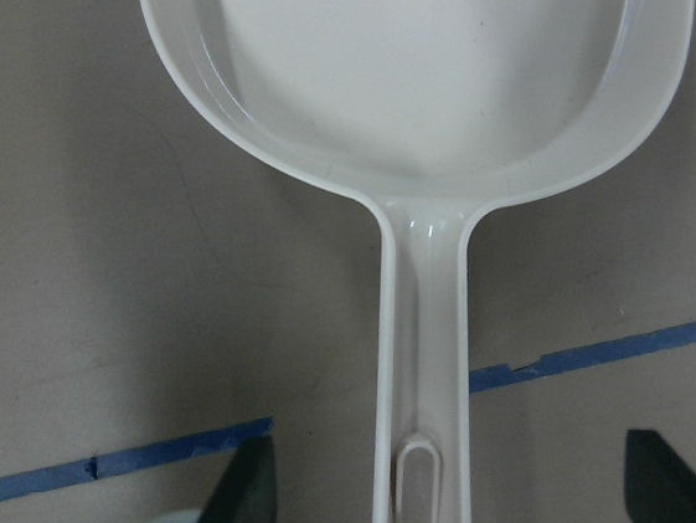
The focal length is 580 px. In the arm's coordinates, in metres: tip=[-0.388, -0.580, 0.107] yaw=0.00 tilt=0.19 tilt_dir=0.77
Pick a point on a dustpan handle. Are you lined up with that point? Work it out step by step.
Dustpan handle: at (422, 352)
Going straight down, the gripper lands at: (425, 415)
Offset right in the picture ≈ 0.001 m
Offset up in the picture ≈ 0.021 m
Picture right, in the arm's axes = (cos(yaw), sin(yaw)) = (cos(0.00), sin(0.00)) = (1.000, 0.000)
Picture up, in the arm's axes = (-sin(yaw), cos(yaw)) = (0.000, 1.000)
Move = offset right * picture right + offset up * picture up = 0.001 * (1.000, 0.000) + 0.021 * (0.000, 1.000) = (0.001, 0.021) m
Goal = tip + move = (-0.388, -0.580) + (0.001, 0.021) = (-0.387, -0.559) m
Distance to move = sqrt(0.001^2 + 0.021^2) = 0.021 m
Lined up (within 0.02 m)? 0.021 >= 0.02, so no
